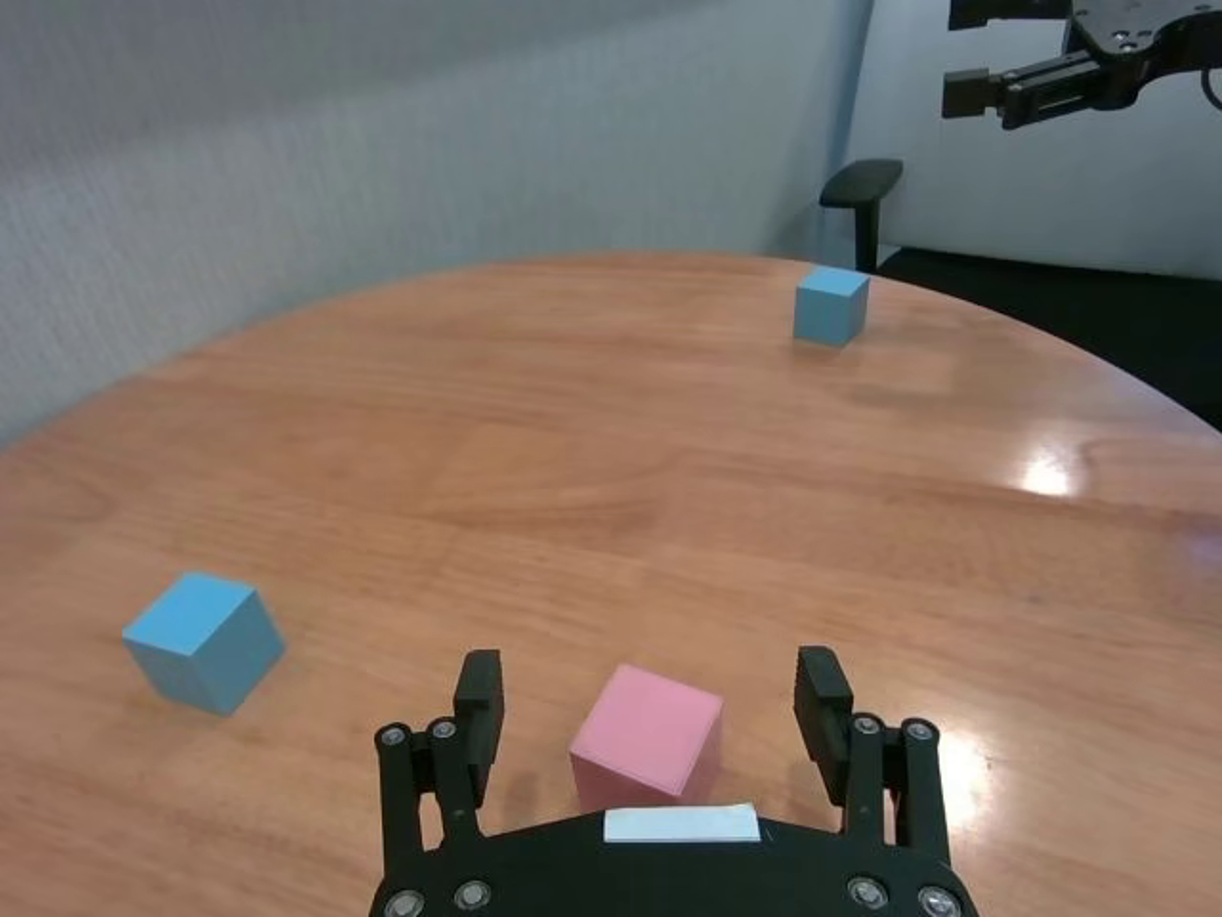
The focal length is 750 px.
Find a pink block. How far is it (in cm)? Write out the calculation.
Position in the image: (650, 736)
Opposite edges: (573, 737), (718, 737)
Span in pixels = 718 − 573 = 145 px
Real span ≈ 3.7 cm
Distance = focal length × real span ÷ span in pixels = 750 × 3.7 ÷ 145 = 19.1 cm
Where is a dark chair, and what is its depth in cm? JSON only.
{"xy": [863, 184], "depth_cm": 113.5}
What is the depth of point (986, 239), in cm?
124.8
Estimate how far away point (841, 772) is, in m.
0.14
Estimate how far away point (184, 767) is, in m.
0.23
